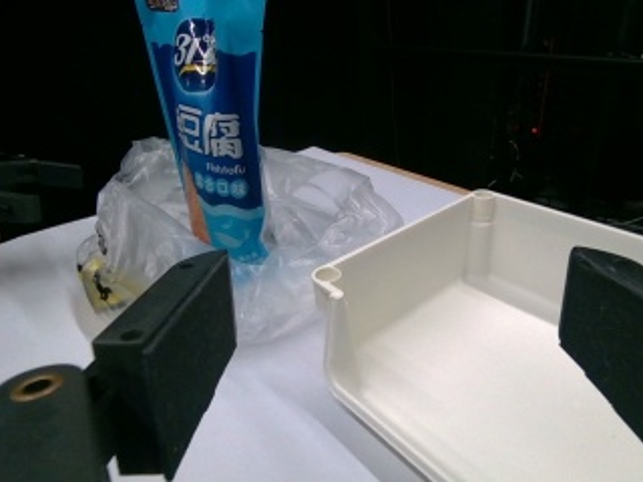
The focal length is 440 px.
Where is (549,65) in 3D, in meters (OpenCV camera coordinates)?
(0.609, -0.470, 1.112)

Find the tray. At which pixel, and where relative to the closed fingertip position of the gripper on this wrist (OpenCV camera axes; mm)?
(386, 250), offset (30, -2, 205)

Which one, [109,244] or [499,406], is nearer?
[499,406]

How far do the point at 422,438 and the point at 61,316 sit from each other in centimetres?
33.3

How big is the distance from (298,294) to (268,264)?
33 millimetres

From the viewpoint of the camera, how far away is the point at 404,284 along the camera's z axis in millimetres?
342

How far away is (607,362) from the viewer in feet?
0.257

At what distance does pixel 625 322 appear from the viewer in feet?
0.241

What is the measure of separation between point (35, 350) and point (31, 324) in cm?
4.2

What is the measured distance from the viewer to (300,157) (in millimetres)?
474

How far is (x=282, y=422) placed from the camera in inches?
11.16

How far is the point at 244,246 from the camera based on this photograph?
1.291 ft

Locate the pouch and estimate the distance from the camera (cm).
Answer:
[213, 111], 34.9 cm

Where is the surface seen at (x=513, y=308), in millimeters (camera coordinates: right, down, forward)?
(162, 57, 355)

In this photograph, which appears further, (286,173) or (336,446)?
(286,173)

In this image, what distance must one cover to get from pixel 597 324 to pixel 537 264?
0.971 ft

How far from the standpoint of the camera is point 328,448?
264 millimetres

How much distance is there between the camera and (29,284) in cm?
45.9

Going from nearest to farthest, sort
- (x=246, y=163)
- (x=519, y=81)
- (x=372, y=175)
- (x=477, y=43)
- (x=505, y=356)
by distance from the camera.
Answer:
(x=505, y=356)
(x=246, y=163)
(x=372, y=175)
(x=477, y=43)
(x=519, y=81)
